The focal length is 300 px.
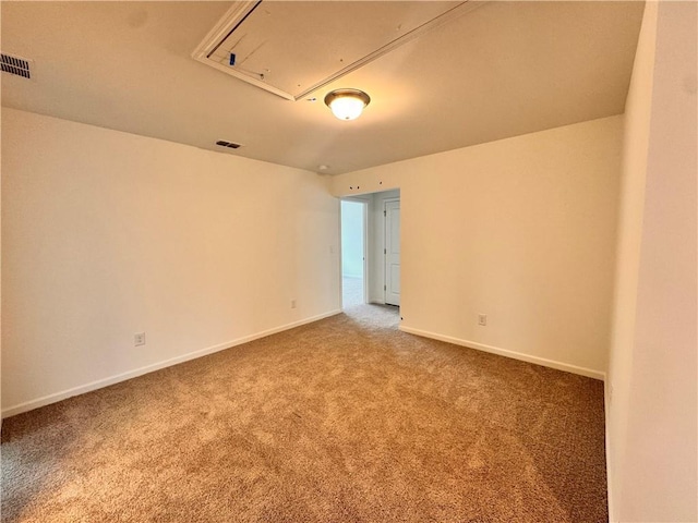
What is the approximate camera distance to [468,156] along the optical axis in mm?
3375

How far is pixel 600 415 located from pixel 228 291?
3.63m

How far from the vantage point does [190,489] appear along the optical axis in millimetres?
1596

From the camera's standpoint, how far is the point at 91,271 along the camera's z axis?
8.67 feet

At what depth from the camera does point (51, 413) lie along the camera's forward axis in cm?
231

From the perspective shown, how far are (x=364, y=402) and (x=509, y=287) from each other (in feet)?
6.39

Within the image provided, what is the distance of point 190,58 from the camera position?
163cm

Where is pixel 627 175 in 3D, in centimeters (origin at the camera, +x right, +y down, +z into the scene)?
(160, -49, 173)

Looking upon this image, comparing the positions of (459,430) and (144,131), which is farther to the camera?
(144,131)

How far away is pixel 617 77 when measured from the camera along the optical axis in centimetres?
188

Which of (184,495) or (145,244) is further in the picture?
(145,244)

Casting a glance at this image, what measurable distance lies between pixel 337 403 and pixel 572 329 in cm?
228

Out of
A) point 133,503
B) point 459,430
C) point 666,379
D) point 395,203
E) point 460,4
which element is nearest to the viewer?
point 666,379

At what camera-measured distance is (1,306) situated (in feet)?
7.36

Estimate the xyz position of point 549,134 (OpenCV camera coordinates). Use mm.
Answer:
(1881, -1194, 2840)

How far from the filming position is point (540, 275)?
9.78ft

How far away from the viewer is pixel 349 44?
1510 mm

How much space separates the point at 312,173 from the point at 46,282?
3.19 meters

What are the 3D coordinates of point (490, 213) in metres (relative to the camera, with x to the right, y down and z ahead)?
(1.53, -0.52, 3.27)

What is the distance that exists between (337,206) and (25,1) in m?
3.85

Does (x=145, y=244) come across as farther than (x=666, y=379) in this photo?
Yes

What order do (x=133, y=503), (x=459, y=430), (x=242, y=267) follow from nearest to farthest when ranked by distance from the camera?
1. (x=133, y=503)
2. (x=459, y=430)
3. (x=242, y=267)

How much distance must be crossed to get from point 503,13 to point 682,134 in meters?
0.88
